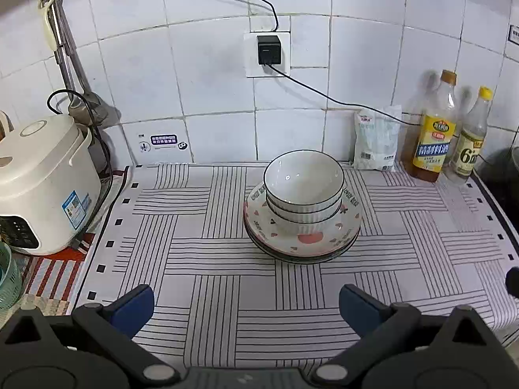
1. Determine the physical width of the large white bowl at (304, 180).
11.9 centimetres
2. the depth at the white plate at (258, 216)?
51.2 centimetres or so.
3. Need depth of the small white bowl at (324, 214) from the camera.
Maybe 41.0 centimetres.
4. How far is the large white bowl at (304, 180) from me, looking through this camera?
I'd estimate 45.7 centimetres.
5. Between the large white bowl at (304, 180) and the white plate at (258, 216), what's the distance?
~10.5 centimetres
